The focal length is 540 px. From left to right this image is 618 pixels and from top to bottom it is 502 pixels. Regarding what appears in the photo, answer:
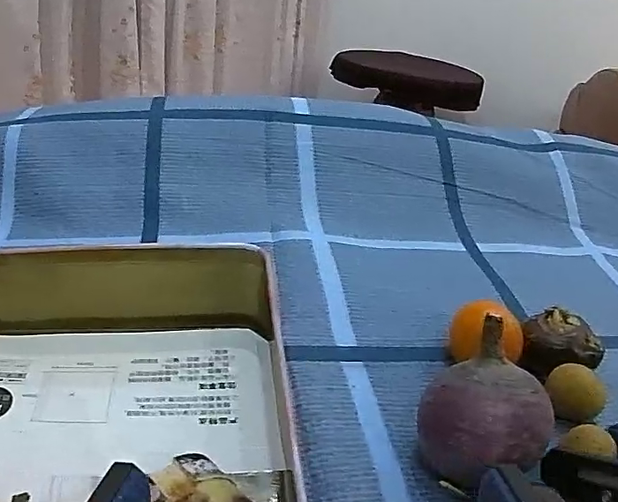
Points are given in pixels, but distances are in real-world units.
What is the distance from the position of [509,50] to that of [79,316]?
250.9 centimetres

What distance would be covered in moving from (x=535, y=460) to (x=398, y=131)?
0.276 metres

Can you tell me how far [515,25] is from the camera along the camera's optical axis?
223.6cm

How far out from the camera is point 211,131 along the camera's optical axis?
369 millimetres

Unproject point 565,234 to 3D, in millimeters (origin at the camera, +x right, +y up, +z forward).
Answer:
(194, 17, 381)

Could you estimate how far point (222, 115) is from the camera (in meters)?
0.377

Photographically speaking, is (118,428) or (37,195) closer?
(118,428)

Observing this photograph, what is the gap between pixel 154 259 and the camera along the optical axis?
227 mm

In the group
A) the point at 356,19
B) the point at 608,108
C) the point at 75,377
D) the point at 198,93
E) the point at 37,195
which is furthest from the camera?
the point at 356,19

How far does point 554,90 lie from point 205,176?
2.398 m

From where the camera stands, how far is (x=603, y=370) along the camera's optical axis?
0.251m

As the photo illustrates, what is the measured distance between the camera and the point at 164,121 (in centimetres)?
36.7

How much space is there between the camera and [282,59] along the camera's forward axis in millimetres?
2199

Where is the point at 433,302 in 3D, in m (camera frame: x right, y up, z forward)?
(0.068, -0.027, 0.291)

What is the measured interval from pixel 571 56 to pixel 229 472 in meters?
2.567

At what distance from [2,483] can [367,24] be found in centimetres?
260.8

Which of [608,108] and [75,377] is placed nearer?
[75,377]

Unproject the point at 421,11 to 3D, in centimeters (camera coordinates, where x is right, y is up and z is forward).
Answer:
(52.0, 114.7, 235.7)

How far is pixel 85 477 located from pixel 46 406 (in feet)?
0.135

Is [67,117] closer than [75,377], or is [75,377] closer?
[75,377]

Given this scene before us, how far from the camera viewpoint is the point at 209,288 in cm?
23.6

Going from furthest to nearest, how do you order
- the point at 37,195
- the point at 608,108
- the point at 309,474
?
the point at 608,108 → the point at 37,195 → the point at 309,474

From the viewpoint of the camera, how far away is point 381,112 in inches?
15.93
